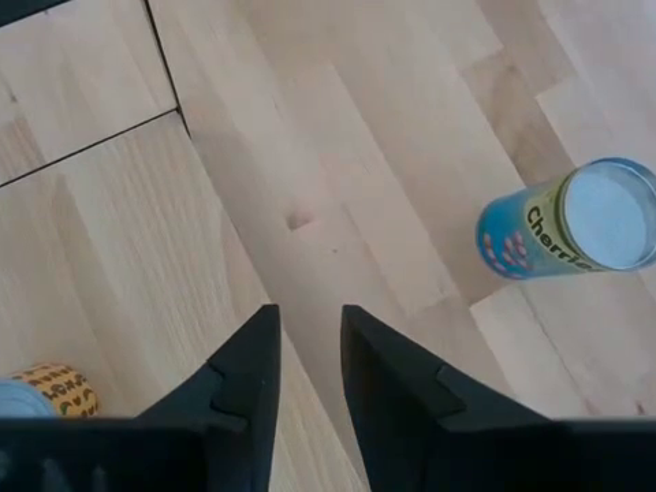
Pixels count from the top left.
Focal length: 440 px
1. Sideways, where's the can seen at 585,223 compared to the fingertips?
Best guess: 170 mm right.
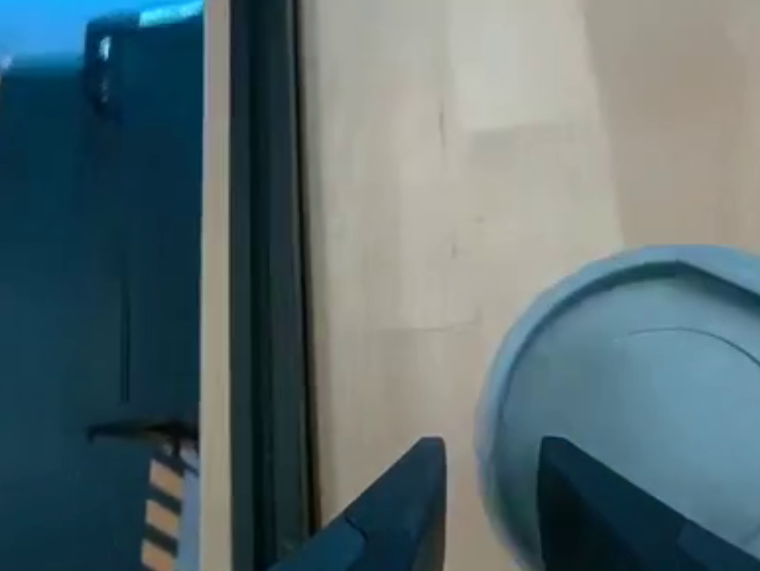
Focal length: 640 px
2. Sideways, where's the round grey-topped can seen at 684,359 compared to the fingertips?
Best guess: 38 mm right.
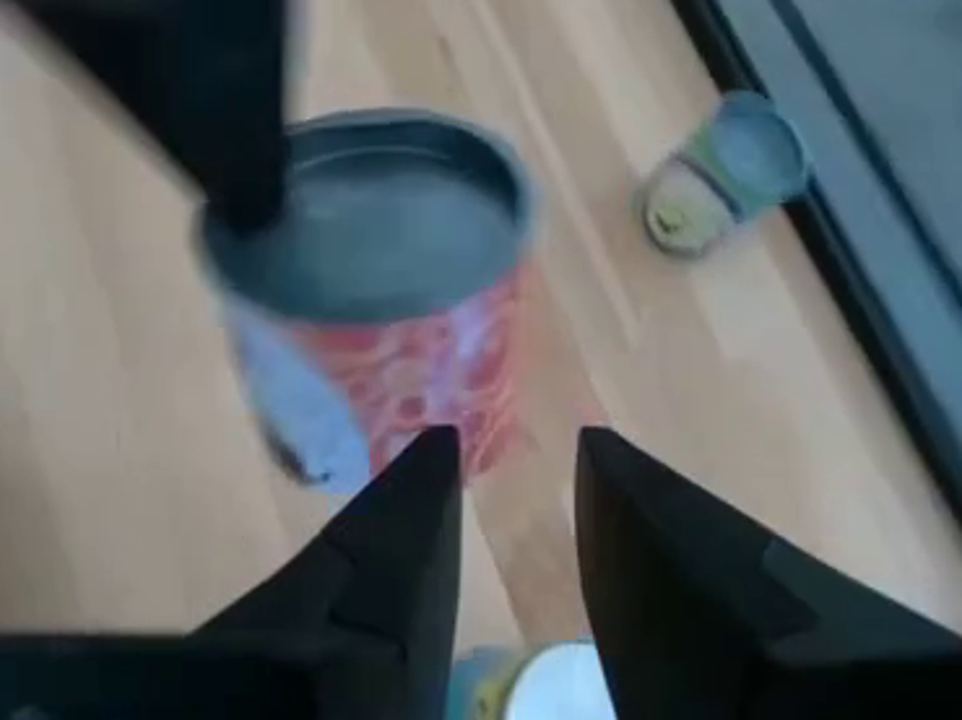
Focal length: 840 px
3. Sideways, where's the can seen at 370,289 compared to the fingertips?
Best guess: 23 mm left.
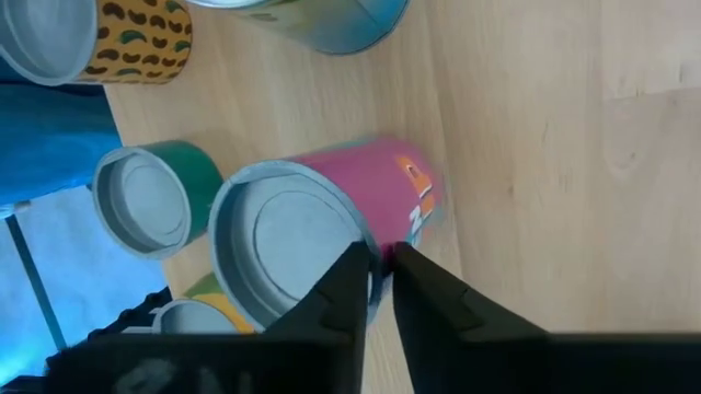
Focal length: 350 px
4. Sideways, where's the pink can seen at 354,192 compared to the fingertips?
Best guess: 10 mm left.
